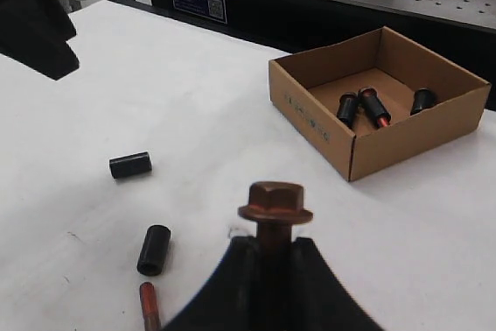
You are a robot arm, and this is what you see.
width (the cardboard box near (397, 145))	16.8 centimetres.
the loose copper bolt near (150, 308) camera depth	27.5 centimetres.
